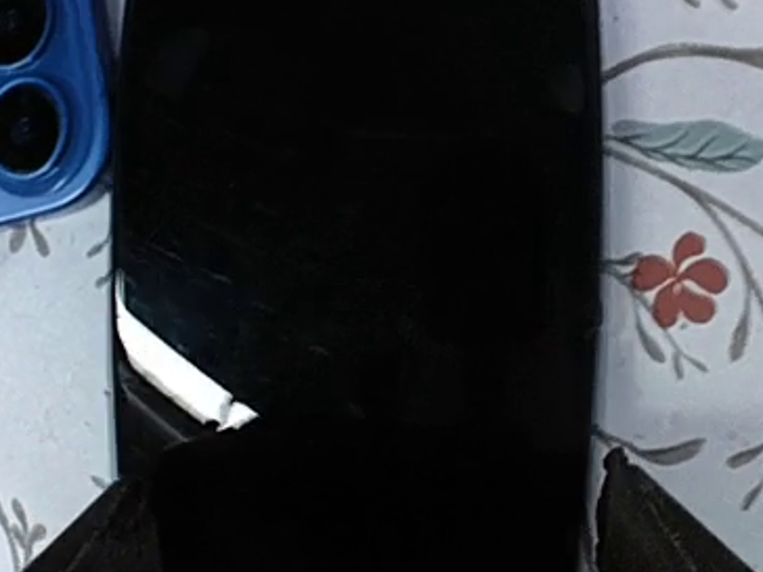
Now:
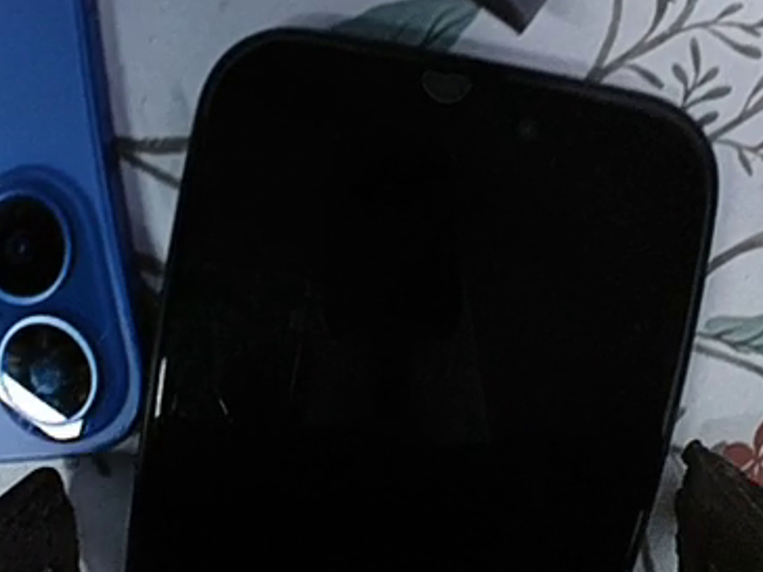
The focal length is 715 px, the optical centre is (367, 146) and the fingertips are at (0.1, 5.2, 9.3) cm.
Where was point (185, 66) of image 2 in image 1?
out of view
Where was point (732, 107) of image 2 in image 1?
out of view
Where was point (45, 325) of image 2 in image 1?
[25, 85]
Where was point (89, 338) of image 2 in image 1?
[61, 90]
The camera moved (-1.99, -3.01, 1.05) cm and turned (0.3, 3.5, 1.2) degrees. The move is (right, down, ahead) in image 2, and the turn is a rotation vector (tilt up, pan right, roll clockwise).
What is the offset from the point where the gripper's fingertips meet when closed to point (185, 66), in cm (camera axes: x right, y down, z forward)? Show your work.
Match in image 1: out of view, so can't triangulate
Depth ≈ 10.2 cm
Right of the camera = (x − centre x) × depth / focal length = (185 − 367) × 10.2 / 715 = -2.6 cm
Down from the camera = (y − centre y) × depth / focal length = (66 − 146) × 10.2 / 715 = -1.1 cm
Offset = (right, down, depth) − fingertips = (-2.6, -1.1, 10.2) − (0.1, 5.2, 9.3) = (-2.7, -6.3, 0.9) cm
If I closed now, would that point be between the fingertips? no
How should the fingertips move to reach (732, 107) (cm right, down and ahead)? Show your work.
Match in image 1: out of view, so can't triangulate
Depth ≈ 10.1 cm
Right of the camera ≈ 5.7 cm
Down from the camera ≈ -0.6 cm
Offset = (right, down, depth) − fingertips = (5.7, -0.6, 10.1) − (0.1, 5.2, 9.3) = (5.6, -5.8, 0.8) cm
If I closed now, would that point be between the fingertips? no
